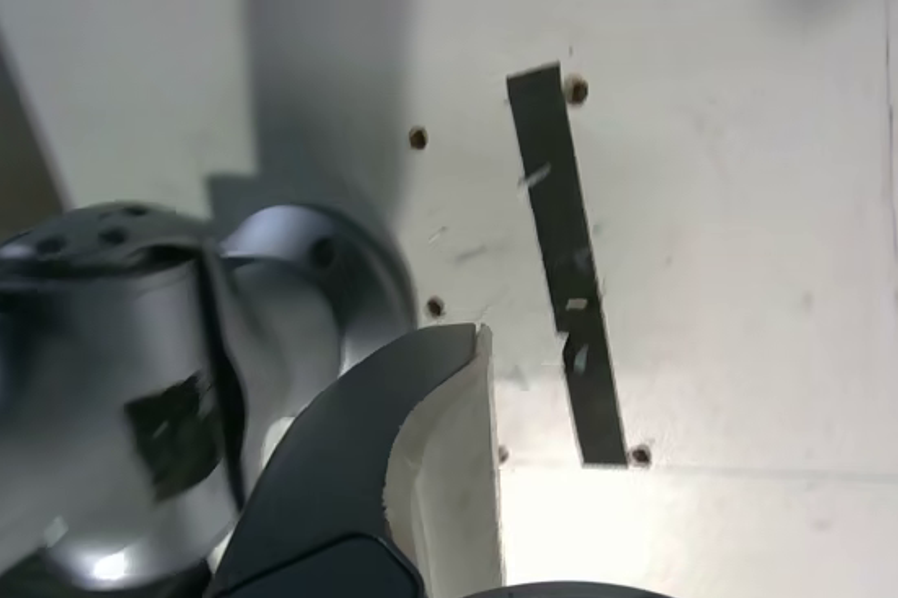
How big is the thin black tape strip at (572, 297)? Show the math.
True span ≈ 15.0 cm
Opposite edges: (532, 72), (602, 463)
Apparent span = √((602 − 532)² + (463 − 72)²) = 397 px
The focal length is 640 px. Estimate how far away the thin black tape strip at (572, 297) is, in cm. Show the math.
Distance = focal length × true span / apparent span = 640 × 15.0 / 397 = 24.2 cm
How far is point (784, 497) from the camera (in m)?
0.233
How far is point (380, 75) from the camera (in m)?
0.244
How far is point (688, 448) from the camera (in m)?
0.244
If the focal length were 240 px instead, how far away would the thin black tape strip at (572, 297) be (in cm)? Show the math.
Distance = focal length × true span / apparent span = 240 × 15.0 / 397 = 9.1 cm
